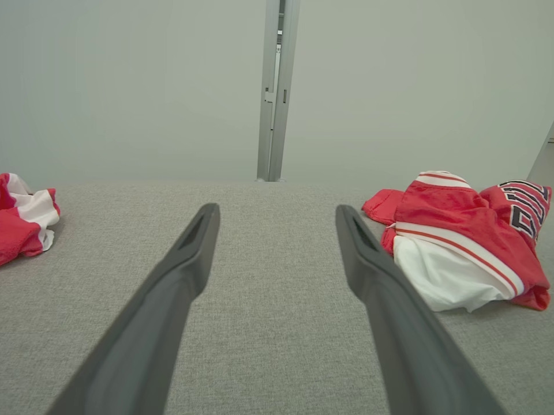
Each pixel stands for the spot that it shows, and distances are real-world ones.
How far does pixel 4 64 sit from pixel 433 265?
949 millimetres

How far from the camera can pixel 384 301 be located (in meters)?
0.07

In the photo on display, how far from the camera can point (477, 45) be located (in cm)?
78.5

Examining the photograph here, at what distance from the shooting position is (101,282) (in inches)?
10.63

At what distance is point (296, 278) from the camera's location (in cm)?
29.7

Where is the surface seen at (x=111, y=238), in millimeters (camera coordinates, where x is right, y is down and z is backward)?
(-197, 37, -330)

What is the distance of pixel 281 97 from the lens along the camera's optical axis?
763mm

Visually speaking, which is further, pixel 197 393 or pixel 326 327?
pixel 326 327

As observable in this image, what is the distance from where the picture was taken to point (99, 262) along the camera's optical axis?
294 millimetres

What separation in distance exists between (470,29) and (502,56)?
14.9 cm

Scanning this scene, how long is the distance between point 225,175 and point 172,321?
2.611 ft

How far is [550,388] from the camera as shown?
0.752ft

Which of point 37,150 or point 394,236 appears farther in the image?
point 37,150

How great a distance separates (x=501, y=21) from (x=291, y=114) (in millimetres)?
649

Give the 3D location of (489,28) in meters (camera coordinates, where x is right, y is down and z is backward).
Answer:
(0.598, -0.505, -0.767)

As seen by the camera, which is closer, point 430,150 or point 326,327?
point 326,327

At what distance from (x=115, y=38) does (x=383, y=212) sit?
0.70 m

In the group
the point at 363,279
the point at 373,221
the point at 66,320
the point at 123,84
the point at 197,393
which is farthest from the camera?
the point at 123,84

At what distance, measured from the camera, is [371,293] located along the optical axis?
0.08 meters

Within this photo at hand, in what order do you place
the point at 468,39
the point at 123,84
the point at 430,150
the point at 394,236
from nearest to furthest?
the point at 394,236 < the point at 123,84 < the point at 468,39 < the point at 430,150

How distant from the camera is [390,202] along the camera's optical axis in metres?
0.43

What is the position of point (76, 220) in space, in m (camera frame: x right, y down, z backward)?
(-0.263, 0.017, -0.359)

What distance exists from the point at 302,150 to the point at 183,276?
0.81 meters
